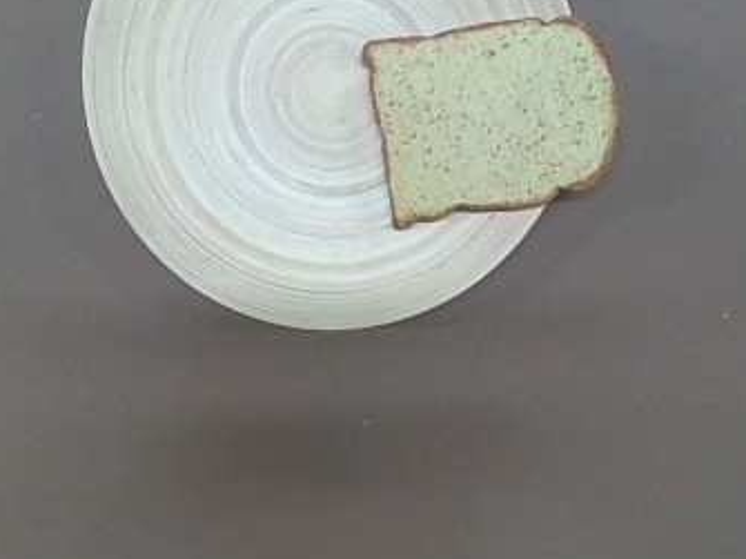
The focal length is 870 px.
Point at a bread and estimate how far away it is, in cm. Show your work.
Position in the image: (495, 114)
Edges: (381, 135), (613, 97)
Apparent size = sqrt((613 - 381)^2 + (135 - 97)^2) = 235 px
Real size: about 13.8 cm
Depth = focal length * real size / apparent size = 870 * 13.8 / 235 = 51.1 cm
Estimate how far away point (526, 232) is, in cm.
57.1
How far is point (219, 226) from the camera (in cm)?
54.7
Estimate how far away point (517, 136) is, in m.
0.508
